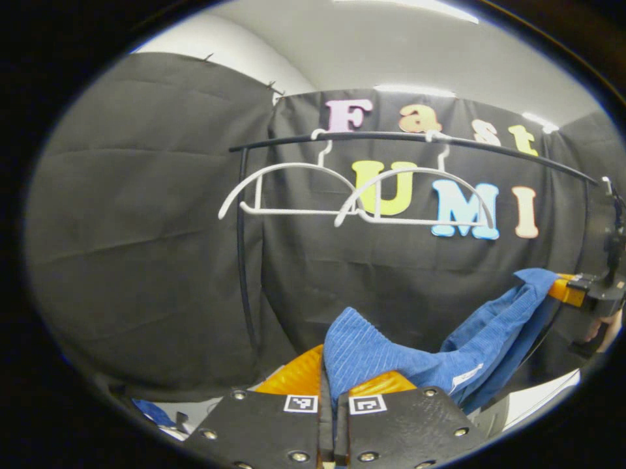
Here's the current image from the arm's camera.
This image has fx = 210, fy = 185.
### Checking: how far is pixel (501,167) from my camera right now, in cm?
74.8 cm, roughly.

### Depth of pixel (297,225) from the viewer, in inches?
Maybe 43.6 in.

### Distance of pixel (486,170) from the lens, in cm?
Somewhere near 79.8 cm.

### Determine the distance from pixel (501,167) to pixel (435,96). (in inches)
Straight line: 26.5 in.

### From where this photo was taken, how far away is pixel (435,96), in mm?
886 mm from the camera.

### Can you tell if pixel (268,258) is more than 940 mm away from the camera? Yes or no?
yes

